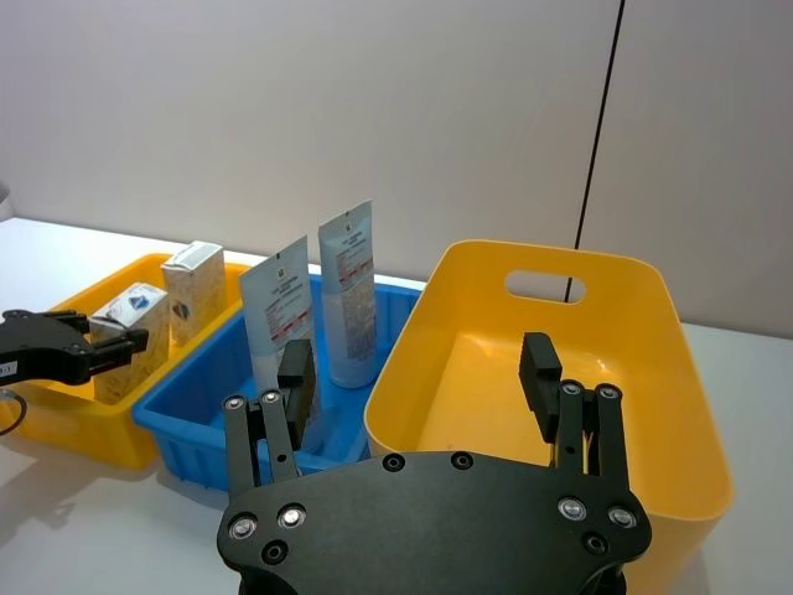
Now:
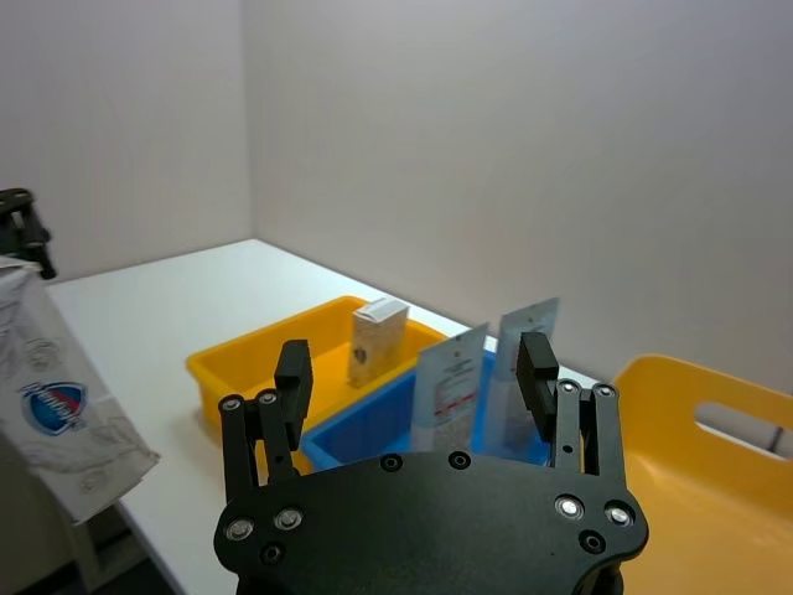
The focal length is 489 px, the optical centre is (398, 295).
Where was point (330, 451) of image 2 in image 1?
[170, 415]
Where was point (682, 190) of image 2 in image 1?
[460, 85]
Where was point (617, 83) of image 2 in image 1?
out of view
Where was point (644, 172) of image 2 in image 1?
[426, 72]
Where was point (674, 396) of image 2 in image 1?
[487, 273]
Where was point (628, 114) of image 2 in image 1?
[400, 14]
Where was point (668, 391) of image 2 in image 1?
[482, 270]
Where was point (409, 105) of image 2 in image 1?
[168, 25]
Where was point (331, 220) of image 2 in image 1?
[108, 175]
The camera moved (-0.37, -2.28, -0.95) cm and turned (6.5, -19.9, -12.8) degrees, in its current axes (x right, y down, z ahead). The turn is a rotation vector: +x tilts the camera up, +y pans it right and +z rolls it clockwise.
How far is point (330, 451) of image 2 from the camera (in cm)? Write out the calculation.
In image 1: (170, 415)
Lens distortion: small
Corrected for the turn = (170, 415) rotated by (-6.5, 19.9, 12.8) degrees = (325, 428)
Parallax in y = 428 - 451 = -23 px
Pixels from centre = 428 - 295 = 133 px
Depth = (focal length · move down - pixels from centre · move ahead) / parallax = (489 · (-2.28) - 133 · (-0.95)) / (-23) = (-1114.92 - (-126.35)) / (-23) = -988.57 / (-23) = 43.0 cm
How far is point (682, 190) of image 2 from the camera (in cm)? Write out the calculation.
In image 1: (460, 85)
Lens distortion: small
Corrected for the turn = (460, 85) rotated by (-6.5, 19.9, 12.8) degrees = (686, 166)
Parallax in y = 166 - 190 = -24 px
Pixels from centre = 166 - 295 = -129 px
Depth = (focal length · move down - pixels from centre · move ahead) / parallax = (489 · (-2.28) - (-129) · (-0.95)) / (-24) = (-1114.92 - 122.55) / (-24) = -1237.47 / (-24) = 51.6 cm
